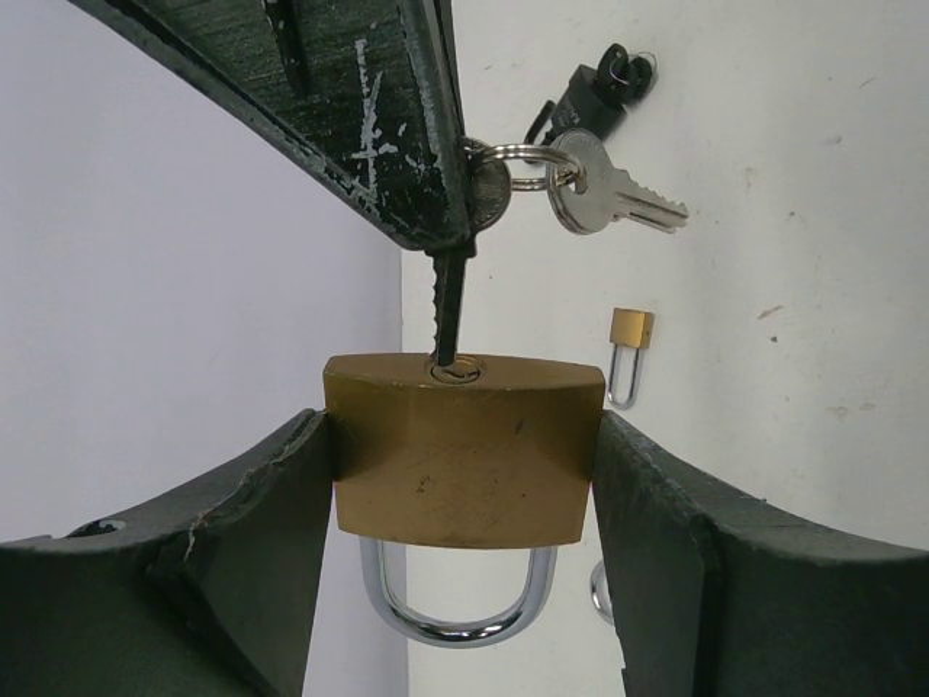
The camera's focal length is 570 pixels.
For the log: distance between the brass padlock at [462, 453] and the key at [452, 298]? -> Straight line: 0.040 metres.
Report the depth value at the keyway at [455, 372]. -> The camera is 0.133 metres from the keyway at [455, 372].
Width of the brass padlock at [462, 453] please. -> I'd say 0.062 metres.
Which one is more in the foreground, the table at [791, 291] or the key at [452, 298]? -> The key is the nearer one.
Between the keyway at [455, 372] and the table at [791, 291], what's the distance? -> I'd say 0.272 metres.
